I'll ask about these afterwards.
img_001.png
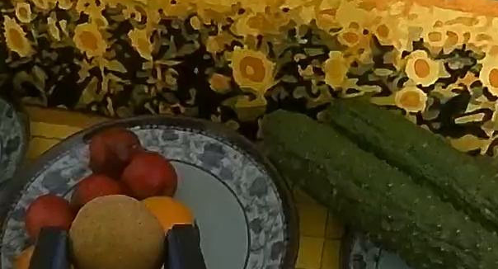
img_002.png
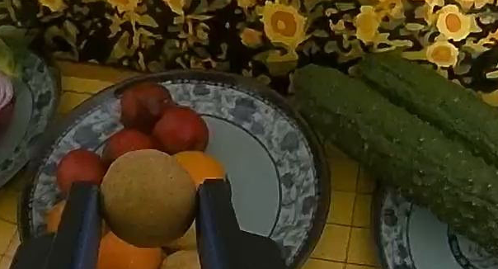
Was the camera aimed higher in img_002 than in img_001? no
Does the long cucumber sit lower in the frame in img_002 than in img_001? no
